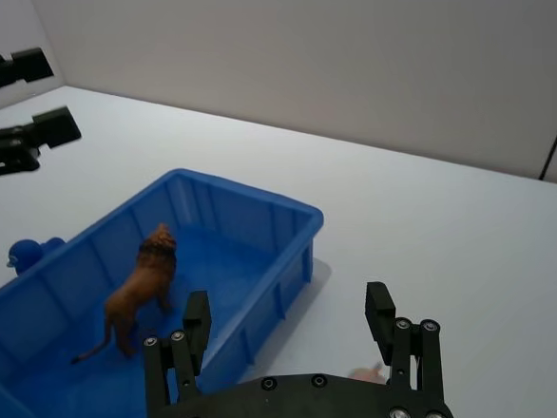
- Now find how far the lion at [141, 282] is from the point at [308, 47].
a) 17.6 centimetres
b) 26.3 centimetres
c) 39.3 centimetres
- c
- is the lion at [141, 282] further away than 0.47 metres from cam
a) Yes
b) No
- b
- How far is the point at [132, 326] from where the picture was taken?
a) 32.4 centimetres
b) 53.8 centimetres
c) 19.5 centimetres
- a
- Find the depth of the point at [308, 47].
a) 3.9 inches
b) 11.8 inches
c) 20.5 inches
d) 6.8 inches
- c
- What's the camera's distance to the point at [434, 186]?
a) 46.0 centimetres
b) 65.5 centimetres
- a
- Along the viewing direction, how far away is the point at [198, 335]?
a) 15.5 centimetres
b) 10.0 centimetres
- a
